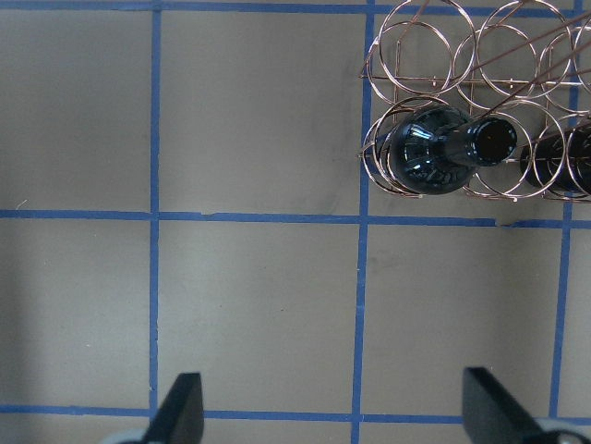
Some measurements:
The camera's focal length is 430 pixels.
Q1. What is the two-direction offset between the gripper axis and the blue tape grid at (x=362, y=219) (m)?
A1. 0.06 m to the right, then 0.03 m up

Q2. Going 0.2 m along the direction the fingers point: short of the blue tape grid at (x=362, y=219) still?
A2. Yes

